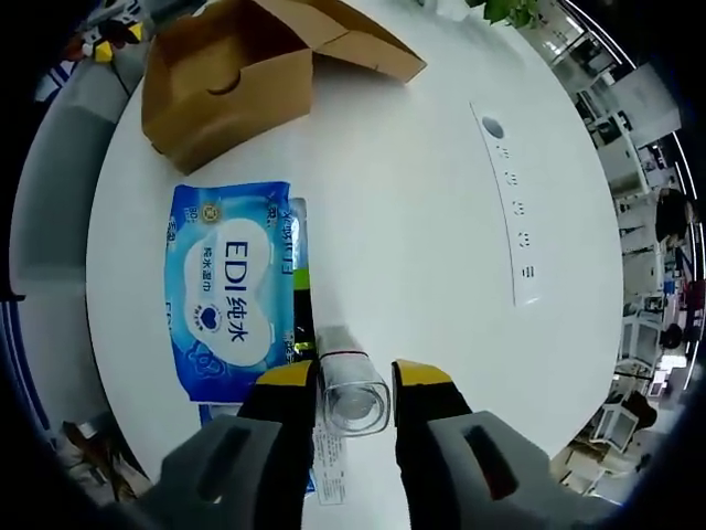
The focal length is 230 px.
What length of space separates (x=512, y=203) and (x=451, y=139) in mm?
116

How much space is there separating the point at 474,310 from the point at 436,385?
0.174 m

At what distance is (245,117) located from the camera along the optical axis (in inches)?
6.70

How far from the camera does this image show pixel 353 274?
0.209 meters

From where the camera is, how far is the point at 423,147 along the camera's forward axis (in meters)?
0.236

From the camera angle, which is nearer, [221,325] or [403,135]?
[221,325]

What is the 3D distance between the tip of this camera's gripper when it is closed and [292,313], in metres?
0.068

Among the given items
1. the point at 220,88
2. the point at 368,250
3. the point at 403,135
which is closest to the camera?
the point at 220,88

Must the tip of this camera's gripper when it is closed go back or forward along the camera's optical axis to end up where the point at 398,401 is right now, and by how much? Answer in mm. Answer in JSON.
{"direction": "back", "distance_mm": 48}

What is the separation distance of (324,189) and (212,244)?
0.114 meters

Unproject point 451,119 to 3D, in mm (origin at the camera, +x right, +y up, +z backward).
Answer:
(130, 189, -250)

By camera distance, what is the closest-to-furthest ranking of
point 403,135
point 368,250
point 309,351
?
point 309,351
point 368,250
point 403,135

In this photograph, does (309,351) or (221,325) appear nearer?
(221,325)

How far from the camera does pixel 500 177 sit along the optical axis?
0.252 m

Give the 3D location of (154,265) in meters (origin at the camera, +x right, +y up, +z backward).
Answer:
(-0.207, -0.005, -0.176)

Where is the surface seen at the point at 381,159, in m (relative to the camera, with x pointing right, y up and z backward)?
(0.028, 0.106, -0.225)

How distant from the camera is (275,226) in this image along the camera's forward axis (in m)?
0.165

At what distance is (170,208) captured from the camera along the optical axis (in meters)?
0.185

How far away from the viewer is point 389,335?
8.22 inches

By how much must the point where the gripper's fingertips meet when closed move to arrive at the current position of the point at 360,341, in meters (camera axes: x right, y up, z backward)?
(-0.006, -0.018, -0.076)

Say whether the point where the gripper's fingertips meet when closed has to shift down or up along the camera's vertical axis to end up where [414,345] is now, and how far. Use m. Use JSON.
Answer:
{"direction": "down", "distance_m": 0.027}

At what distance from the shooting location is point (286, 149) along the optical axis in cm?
21.0

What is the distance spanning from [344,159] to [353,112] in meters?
0.069

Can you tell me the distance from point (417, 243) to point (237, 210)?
165mm

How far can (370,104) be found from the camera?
232 mm

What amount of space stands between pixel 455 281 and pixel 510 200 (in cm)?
14.6

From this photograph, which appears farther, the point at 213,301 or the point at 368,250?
the point at 368,250
